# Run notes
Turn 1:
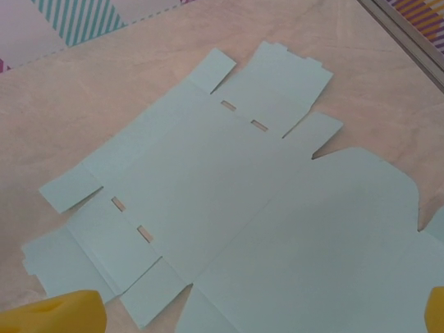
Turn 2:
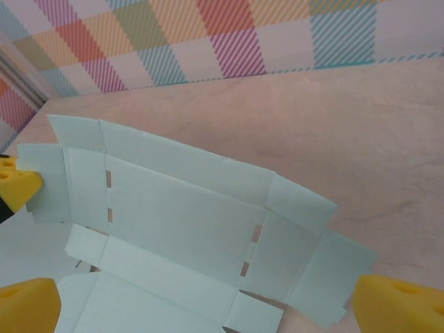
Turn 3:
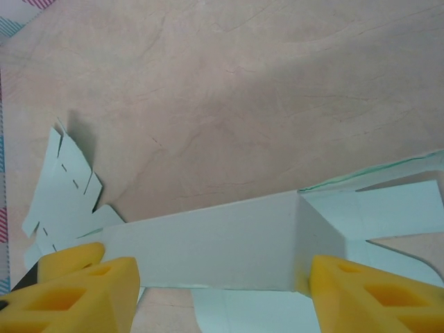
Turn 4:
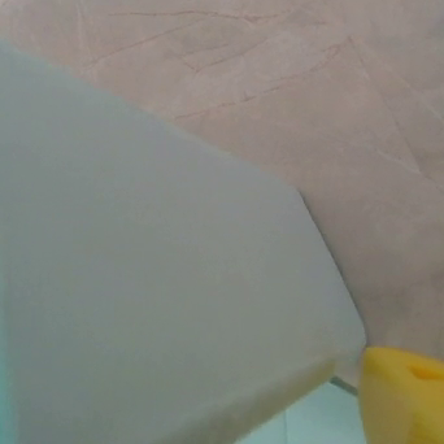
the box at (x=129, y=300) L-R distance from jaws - left 1.1 centimetres
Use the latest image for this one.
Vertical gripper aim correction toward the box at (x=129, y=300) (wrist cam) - up
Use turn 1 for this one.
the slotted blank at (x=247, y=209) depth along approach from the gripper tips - 16.9 centimetres
